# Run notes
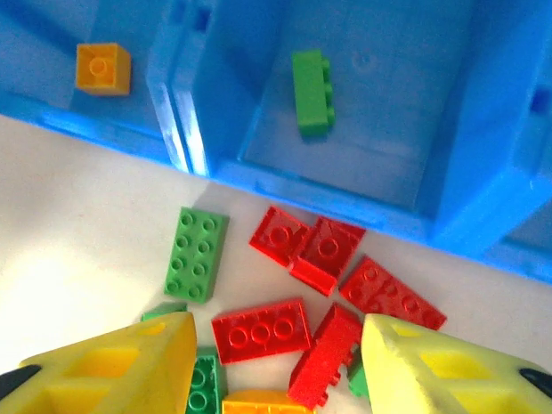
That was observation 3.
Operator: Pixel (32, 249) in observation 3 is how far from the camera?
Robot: Approximately 0.284 metres.
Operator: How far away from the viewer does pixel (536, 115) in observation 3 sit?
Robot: Approximately 0.132 metres.
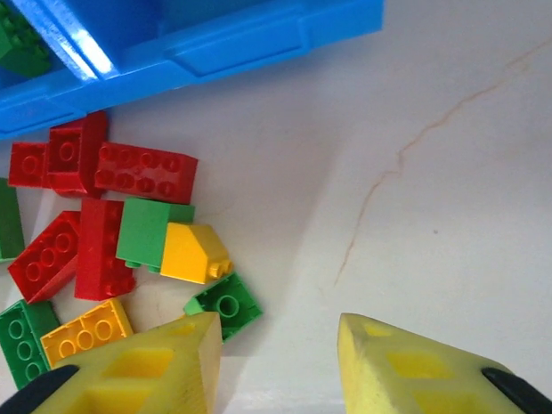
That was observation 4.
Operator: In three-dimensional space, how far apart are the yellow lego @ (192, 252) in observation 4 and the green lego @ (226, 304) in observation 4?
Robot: Approximately 0.040 metres.
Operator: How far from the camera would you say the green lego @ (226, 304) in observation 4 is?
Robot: Approximately 0.212 metres.
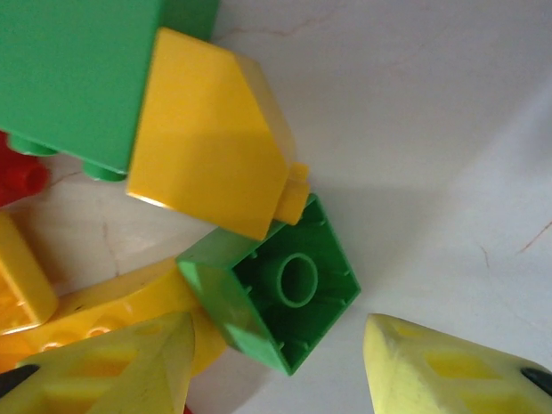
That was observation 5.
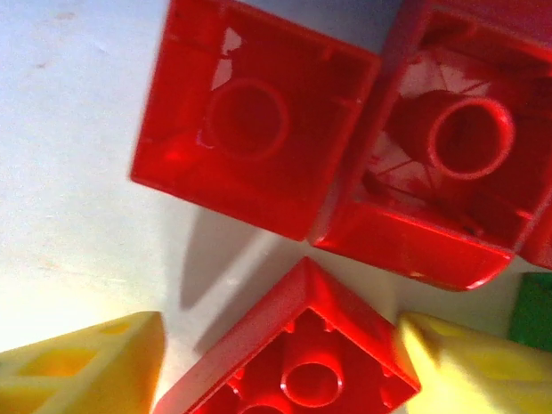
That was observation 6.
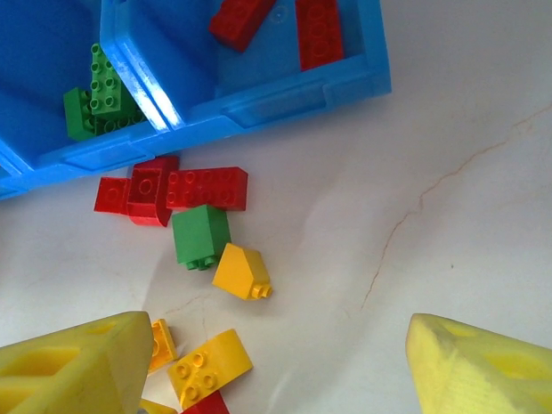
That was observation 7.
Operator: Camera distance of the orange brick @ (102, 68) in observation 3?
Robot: Approximately 0.252 metres.
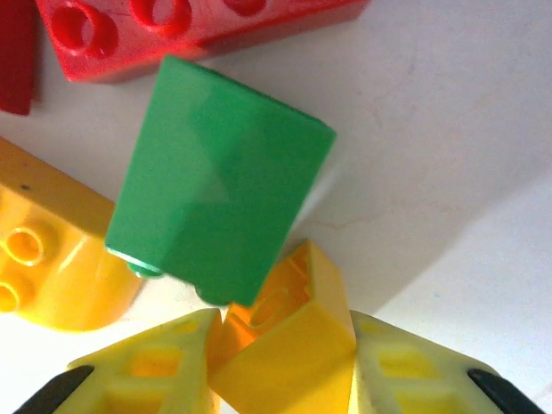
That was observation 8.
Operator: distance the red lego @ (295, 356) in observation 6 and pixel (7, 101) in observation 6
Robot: Approximately 0.086 metres.
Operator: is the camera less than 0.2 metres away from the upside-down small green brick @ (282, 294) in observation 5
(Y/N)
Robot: Y.
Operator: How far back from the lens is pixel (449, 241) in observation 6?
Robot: Approximately 0.058 metres.
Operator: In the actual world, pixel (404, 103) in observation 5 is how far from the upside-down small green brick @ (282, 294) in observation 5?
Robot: Approximately 0.056 metres.
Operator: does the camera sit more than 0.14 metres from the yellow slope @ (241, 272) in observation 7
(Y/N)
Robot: Y.
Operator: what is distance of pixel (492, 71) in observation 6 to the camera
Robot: Approximately 0.064 metres.
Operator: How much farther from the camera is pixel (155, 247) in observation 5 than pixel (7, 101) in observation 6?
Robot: 0.031 metres.
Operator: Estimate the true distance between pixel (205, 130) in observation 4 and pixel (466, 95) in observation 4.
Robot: Approximately 0.161 metres.
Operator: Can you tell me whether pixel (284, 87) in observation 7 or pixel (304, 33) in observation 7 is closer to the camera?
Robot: Pixel (284, 87) in observation 7.
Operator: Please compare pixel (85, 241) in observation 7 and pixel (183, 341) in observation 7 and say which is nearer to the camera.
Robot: Pixel (183, 341) in observation 7.
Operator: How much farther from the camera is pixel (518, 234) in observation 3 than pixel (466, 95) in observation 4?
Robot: 0.037 metres.
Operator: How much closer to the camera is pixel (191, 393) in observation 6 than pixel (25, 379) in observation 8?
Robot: 0.035 metres.
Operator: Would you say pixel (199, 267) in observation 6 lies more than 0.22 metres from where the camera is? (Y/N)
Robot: N.
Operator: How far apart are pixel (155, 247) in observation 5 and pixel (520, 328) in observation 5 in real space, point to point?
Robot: Approximately 0.115 metres.
